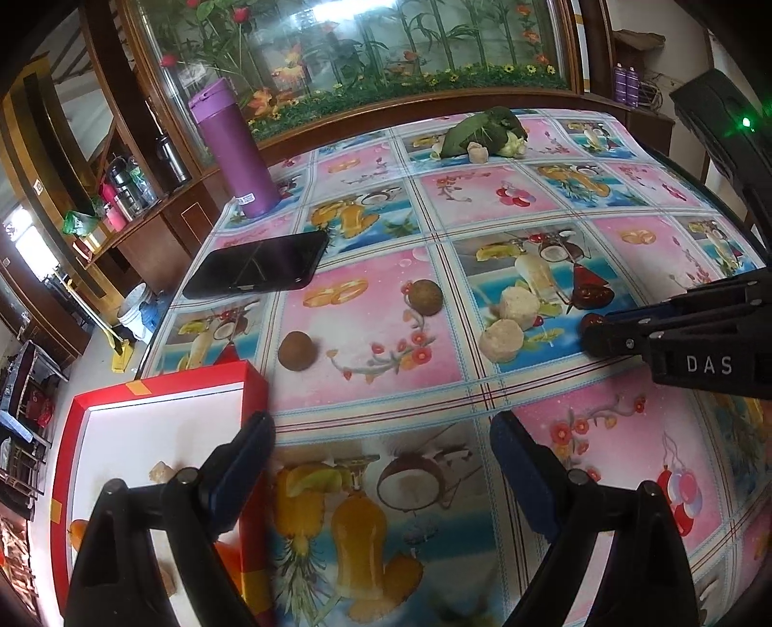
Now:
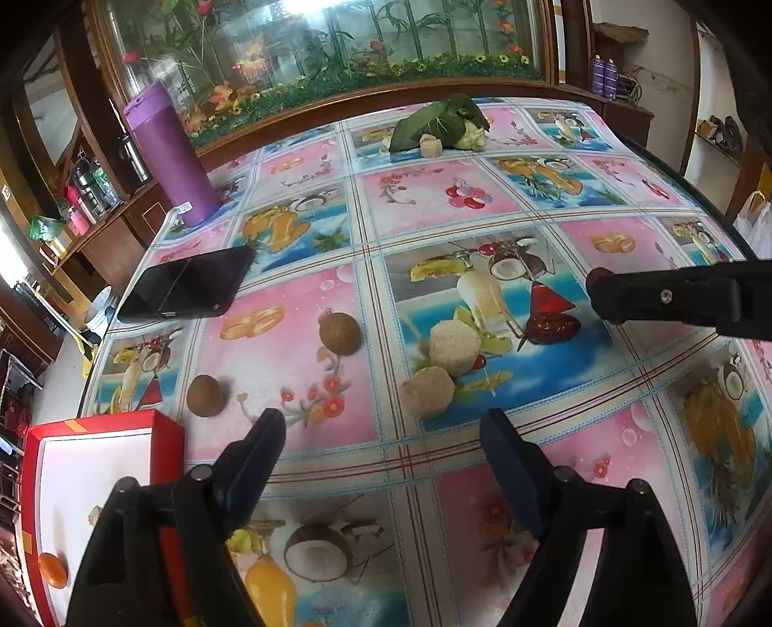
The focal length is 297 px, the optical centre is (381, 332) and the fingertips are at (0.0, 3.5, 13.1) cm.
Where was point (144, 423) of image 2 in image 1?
[230, 378]
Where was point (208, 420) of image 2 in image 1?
[296, 374]
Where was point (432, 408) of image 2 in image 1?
[505, 354]
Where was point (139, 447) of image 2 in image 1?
[215, 405]
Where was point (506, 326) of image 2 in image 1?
[556, 295]
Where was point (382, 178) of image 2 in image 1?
[438, 179]
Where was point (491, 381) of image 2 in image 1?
[548, 335]
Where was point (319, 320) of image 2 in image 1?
[401, 289]
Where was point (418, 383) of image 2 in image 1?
[495, 332]
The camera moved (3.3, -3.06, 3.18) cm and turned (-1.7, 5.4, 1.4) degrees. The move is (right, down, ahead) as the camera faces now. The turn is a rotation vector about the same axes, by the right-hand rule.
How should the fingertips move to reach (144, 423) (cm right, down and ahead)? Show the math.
Match in image 1: (230, 378)
Lens distortion: too large to triangulate
Depth: about 13.7 cm
Right of the camera: about -15.0 cm
Down from the camera: about 5.8 cm
Offset = (right, down, depth) - fingertips = (-15.0, 5.8, 13.7) - (0.0, 3.5, 13.1) = (-15.0, 2.3, 0.6) cm
Is that point where the fingertips would close? no
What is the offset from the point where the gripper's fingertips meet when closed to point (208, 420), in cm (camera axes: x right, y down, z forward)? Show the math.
Match in image 1: (296, 374)
Lens distortion: too large to triangulate
Depth: about 15.7 cm
Right of the camera: about -10.8 cm
Down from the camera: about 5.5 cm
Offset = (right, down, depth) - fingertips = (-10.8, 5.5, 15.7) - (0.0, 3.5, 13.1) = (-10.8, 2.0, 2.6) cm
Is that point where the fingertips would close? no
